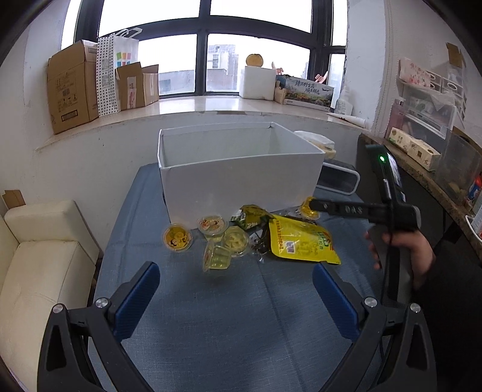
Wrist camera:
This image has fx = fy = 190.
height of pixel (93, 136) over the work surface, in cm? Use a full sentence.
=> Pixel (93, 136) is 10.0 centimeters above the work surface.
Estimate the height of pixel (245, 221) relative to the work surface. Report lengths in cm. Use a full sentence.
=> Pixel (245, 221) is 3.7 centimeters above the work surface.
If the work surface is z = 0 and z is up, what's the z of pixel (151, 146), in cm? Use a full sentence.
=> Measured up from the work surface, pixel (151, 146) is at 3.1 centimeters.
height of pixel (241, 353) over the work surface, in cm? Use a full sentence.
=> Measured up from the work surface, pixel (241, 353) is at 0.0 centimeters.
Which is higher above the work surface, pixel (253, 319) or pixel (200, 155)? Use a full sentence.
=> The one that's higher is pixel (200, 155).
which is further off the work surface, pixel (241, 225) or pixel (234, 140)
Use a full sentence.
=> The one that's higher is pixel (234, 140).
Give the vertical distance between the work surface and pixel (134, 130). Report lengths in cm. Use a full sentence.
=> Measured up from the work surface, pixel (134, 130) is at 8.9 centimeters.
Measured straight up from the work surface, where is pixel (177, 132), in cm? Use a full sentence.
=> Relative to the work surface, the height of pixel (177, 132) is 10.6 centimeters.
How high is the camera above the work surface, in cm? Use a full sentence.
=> The lens's height over the work surface is 22.5 centimeters.
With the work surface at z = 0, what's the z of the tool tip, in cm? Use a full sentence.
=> To bring its tips level with the work surface, the hand must descend 11.5 centimeters.
